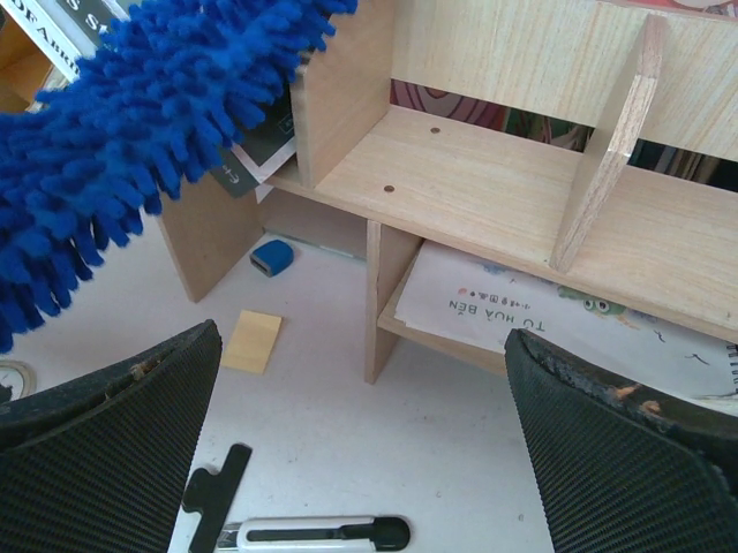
The bookshelf near (486, 192) sits 22.8 cm from the gripper's fingertips.
In the gripper's forward direction, the gap from the tips to the white booklet near (465, 298) measures 17.3 cm.
